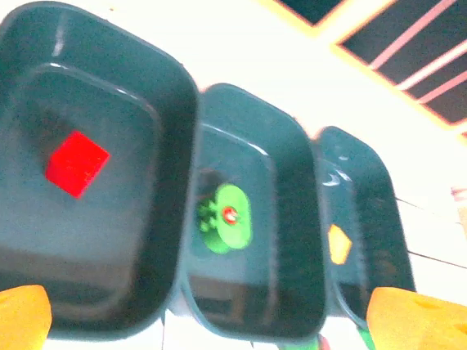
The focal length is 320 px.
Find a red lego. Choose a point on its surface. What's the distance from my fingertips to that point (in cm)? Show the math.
Where the fingertips would meet: pixel (208, 302), depth ≈ 9.4 cm
Red lego: pixel (76, 163), depth ≈ 24.0 cm
Forward = object depth − fingertip depth = 24.0 − 9.4 = 14.6 cm
Right of the fingertips ≈ -9.6 cm
Down from the fingertips ≈ -5.0 cm
Total distance = √(forward² + right² + down²) = √(14.6² + (-9.6)² + (-5.0)²) = 18.2 cm
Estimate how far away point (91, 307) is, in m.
0.247
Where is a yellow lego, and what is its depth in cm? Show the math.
Pixel: (339, 242)
Edges: (338, 227), (342, 263)
Span in pixels = √((342 − 338)² + (263 − 227)²) = 36 px
Real span ≈ 4.8 cm
Depth = focal length × real span / span in pixels = 320 × 4.8 / 36 = 42.7 cm
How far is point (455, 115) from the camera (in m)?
0.528
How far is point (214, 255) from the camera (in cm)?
32.7
